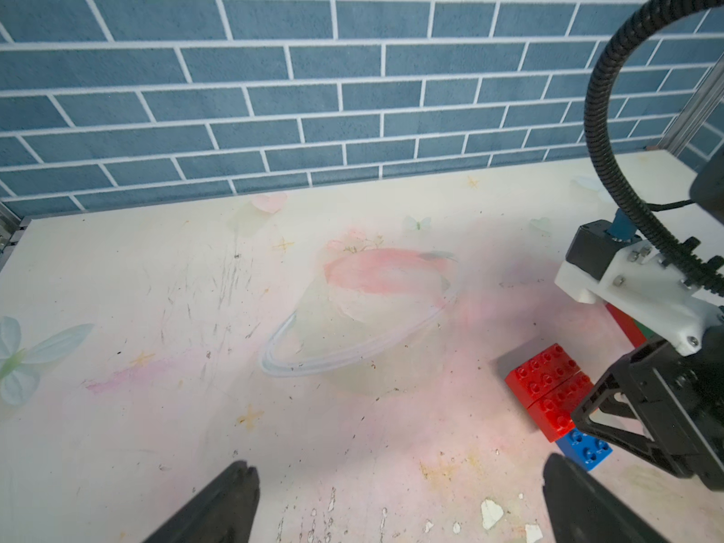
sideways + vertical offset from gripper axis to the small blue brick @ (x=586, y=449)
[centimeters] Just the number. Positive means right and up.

[16.2, -14.7]

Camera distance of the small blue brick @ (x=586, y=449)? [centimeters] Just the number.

26.5

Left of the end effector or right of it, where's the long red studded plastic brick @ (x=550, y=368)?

right

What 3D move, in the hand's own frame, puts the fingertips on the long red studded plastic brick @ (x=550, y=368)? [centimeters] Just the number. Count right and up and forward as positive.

[14.3, -10.6, 16.6]

